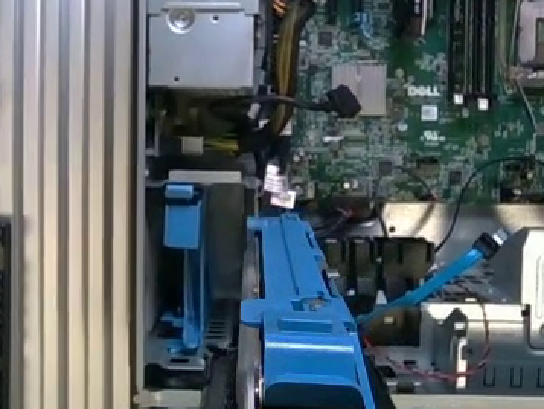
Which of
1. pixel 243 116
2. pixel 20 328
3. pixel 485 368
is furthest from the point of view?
pixel 20 328

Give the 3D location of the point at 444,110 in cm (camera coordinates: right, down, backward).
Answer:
(14.4, -7.9, -50.5)

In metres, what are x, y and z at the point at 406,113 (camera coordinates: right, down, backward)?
(0.112, -0.077, -0.505)

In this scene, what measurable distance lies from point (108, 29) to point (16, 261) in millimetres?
223

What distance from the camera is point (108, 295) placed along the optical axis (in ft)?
1.766

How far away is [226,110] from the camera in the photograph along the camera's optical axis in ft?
1.600

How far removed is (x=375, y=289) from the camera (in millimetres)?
442

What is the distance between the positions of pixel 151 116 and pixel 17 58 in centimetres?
21.8

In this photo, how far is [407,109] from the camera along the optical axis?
0.504 m

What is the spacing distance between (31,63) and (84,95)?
5.6 centimetres

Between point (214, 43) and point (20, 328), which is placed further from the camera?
point (20, 328)

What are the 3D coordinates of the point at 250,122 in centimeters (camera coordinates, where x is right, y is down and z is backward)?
(-1.8, -6.9, -50.1)

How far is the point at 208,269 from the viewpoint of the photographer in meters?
0.422

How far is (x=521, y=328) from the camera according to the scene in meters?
0.444

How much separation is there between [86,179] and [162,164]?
156 mm

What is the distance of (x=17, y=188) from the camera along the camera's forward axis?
0.524 m

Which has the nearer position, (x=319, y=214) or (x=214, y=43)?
(x=214, y=43)

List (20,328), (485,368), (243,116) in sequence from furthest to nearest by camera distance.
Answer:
(20,328)
(243,116)
(485,368)

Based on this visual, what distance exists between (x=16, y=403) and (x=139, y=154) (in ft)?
1.063

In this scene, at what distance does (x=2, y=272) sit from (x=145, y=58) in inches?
10.72

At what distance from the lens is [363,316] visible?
1.353 ft

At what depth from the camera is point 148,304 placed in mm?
414
